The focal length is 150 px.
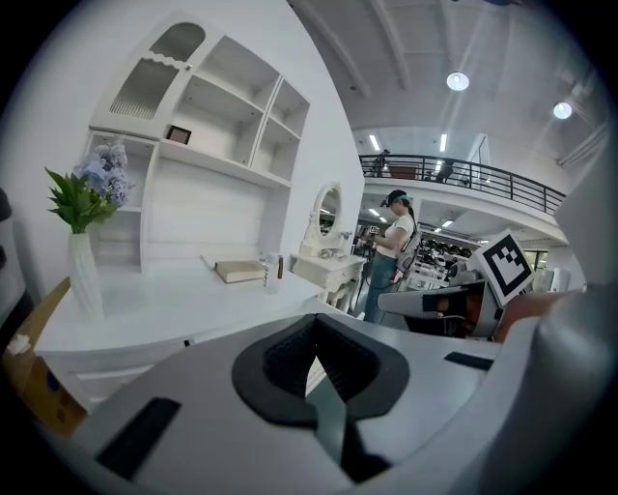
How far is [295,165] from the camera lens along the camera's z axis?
84.4cm

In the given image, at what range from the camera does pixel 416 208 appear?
10.954 feet

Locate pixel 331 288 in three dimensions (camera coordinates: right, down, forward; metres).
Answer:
(0.179, 0.371, 1.236)

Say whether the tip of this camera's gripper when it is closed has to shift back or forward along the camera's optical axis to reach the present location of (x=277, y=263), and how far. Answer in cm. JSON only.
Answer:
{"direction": "forward", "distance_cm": 42.9}

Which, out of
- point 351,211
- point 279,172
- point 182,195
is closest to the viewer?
point 182,195

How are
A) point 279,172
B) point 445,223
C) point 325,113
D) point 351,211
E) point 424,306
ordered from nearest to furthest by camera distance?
point 424,306
point 279,172
point 325,113
point 351,211
point 445,223

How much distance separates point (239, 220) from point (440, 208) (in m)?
4.919

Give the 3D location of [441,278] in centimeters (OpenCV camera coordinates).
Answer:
(359.6, 90.6, 317.9)

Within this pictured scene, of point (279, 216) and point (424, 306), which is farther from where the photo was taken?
point (279, 216)

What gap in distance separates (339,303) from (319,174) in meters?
1.501

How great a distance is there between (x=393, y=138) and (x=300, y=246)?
17.018ft

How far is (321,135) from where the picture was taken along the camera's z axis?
4.171 feet

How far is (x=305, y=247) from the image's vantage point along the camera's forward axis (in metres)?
1.437

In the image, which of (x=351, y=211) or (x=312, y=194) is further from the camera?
(x=351, y=211)

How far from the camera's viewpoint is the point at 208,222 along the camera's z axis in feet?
2.417

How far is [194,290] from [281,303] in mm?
324

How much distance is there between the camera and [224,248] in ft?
2.801

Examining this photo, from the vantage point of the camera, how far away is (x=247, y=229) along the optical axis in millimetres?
958

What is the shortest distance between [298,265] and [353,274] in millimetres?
704

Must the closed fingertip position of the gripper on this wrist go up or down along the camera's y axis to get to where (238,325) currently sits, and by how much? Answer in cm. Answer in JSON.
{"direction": "down", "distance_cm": 18.2}

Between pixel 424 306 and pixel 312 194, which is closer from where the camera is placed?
pixel 424 306

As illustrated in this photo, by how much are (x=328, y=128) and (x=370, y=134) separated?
14.526 feet

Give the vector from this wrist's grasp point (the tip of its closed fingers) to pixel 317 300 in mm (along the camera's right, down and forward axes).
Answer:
(22, 217, 591)

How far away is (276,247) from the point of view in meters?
0.932

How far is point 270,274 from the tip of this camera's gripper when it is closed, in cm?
46.6

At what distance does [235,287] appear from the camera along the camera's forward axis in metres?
0.539

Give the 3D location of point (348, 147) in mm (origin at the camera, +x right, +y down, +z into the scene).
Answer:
(503, -1347, 1737)
